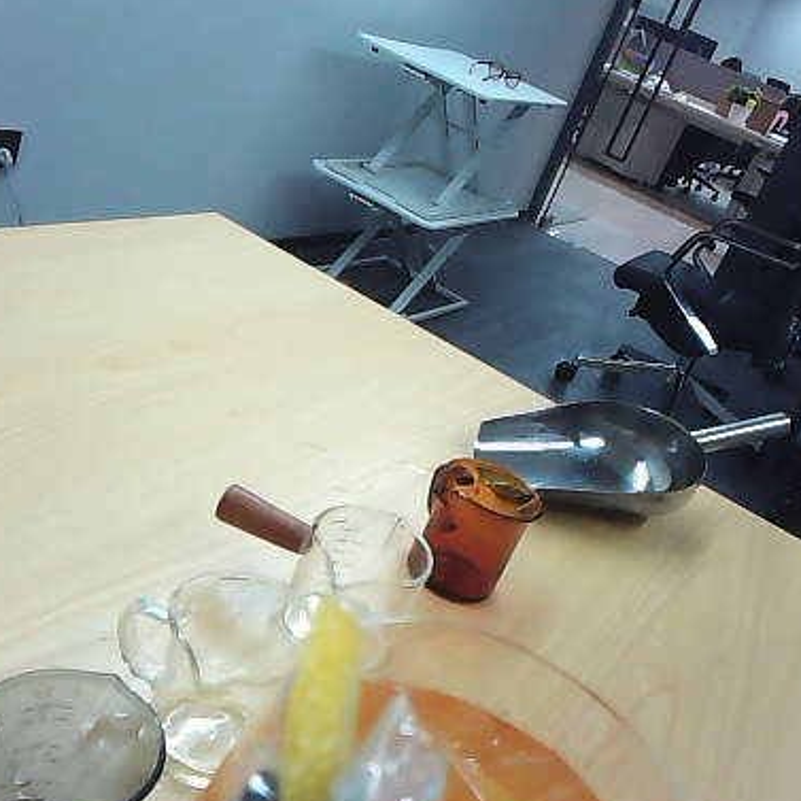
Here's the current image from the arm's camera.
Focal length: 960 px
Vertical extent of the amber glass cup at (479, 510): 59 mm
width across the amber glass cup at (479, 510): 53 mm
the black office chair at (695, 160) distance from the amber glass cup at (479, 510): 5215 mm
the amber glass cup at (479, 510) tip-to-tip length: 80 mm
